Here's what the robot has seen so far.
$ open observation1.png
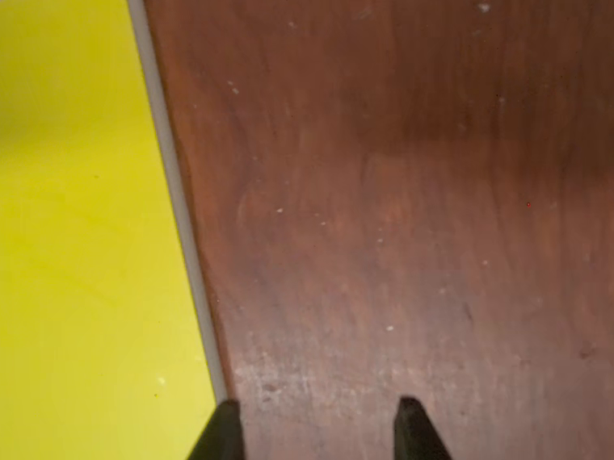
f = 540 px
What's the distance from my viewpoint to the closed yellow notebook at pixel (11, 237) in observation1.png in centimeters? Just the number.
17.8

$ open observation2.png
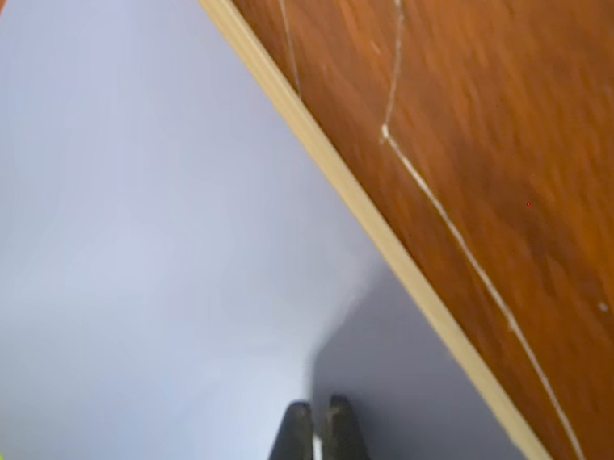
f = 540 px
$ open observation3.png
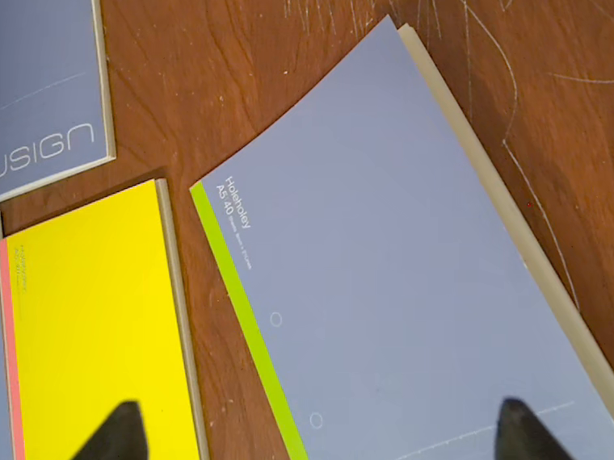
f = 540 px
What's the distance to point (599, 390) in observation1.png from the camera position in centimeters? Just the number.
14.0

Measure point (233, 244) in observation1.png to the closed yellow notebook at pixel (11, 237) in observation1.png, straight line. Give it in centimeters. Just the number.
7.4

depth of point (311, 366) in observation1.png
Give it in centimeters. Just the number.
16.3

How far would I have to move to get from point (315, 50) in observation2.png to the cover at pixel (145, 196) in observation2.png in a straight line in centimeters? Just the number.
4.9

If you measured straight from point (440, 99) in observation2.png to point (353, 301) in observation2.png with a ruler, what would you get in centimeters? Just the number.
3.7

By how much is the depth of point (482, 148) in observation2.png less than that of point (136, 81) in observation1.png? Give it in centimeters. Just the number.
7.1

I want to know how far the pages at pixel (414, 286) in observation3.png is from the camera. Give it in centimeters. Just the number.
25.4

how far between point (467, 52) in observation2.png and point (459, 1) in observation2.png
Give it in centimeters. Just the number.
0.7

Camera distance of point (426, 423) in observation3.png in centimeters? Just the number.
25.5

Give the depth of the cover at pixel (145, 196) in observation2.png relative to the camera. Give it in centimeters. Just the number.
11.3

